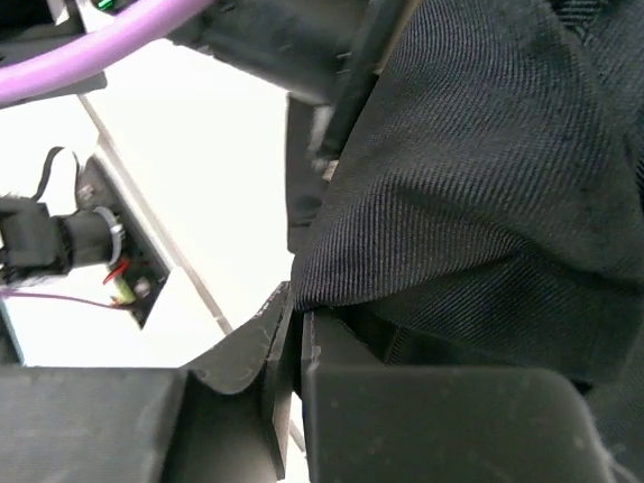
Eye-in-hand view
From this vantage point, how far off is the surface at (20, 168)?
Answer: 71.6 centimeters
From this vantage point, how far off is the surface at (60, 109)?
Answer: 58.1 centimeters
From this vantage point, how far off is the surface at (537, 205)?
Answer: 10.5 centimeters
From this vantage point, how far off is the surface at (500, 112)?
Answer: 10.8 centimeters
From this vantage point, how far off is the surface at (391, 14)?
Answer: 16.3 centimeters
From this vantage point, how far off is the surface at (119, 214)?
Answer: 50.5 centimeters
